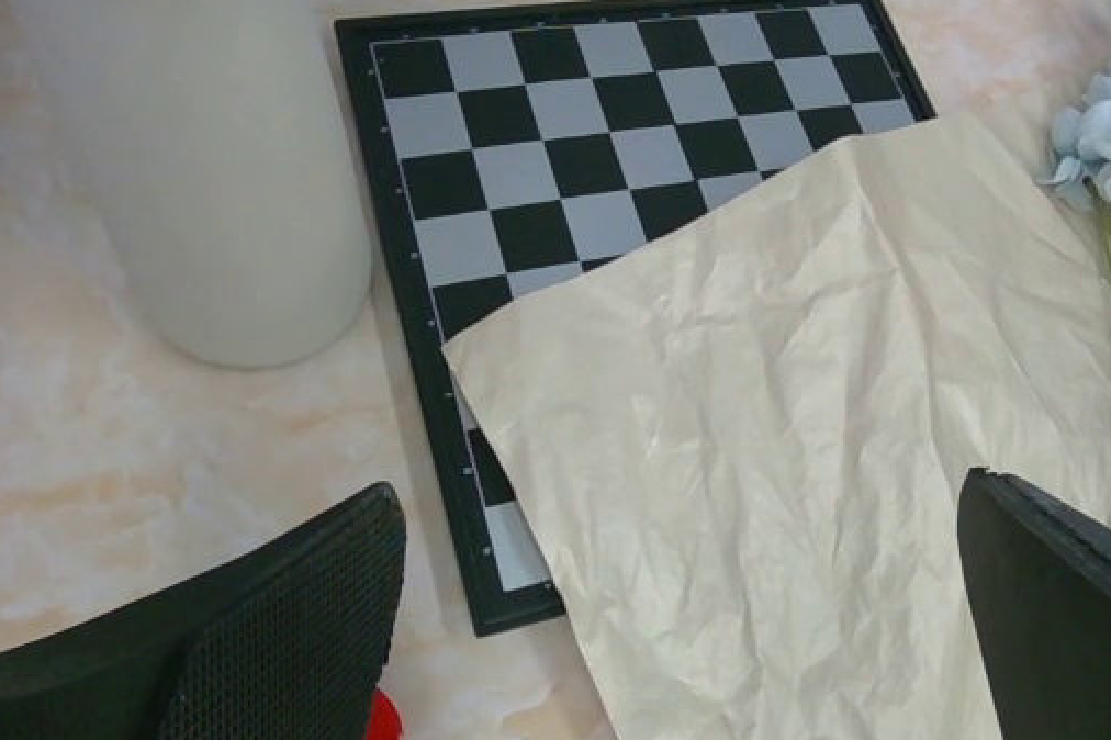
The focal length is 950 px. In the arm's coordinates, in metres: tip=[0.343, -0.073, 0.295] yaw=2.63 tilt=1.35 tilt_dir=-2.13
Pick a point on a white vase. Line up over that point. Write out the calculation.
White vase: at (220, 132)
Where the gripper would land: (549, 720)
Gap right in the picture ≈ -0.124 m
Gap up in the picture ≈ 0.145 m
Picture right, in the arm's axes = (cos(yaw), sin(yaw)) = (cos(2.63), sin(2.63)) = (-0.872, 0.490)
Picture up, in the arm's axes = (-sin(yaw), cos(yaw)) = (-0.490, -0.872)
Move = gap right × picture right + gap up × picture up = -0.124 × (-0.872, 0.490) + 0.145 × (-0.490, -0.872) = (0.037, -0.187) m
Target = tip + move = (0.343, -0.073) + (0.037, -0.187) = (0.380, -0.260) m
Distance to move = √(0.037² + (-0.187)²) = 0.191 m
Lined up before the move (within 0.02 m)? 0.191 ≥ 0.02, so no
